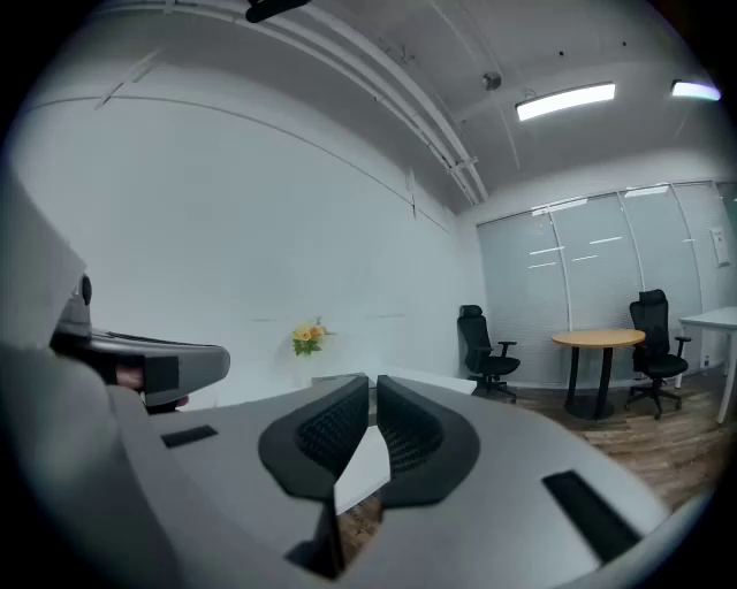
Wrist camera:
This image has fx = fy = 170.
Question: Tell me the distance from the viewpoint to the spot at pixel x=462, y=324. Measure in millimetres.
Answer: From the viewpoint of this photo, the spot at pixel x=462, y=324 is 2031 millimetres away.

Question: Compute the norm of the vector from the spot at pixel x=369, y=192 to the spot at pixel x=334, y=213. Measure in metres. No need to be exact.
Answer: The Euclidean distance from the spot at pixel x=369, y=192 to the spot at pixel x=334, y=213 measures 0.39 metres.

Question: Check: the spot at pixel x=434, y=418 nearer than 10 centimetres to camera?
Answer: yes

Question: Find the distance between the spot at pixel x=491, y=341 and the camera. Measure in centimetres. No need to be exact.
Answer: The estimated depth of the spot at pixel x=491, y=341 from the camera is 214 centimetres.

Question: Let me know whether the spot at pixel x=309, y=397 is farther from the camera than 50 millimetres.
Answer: yes

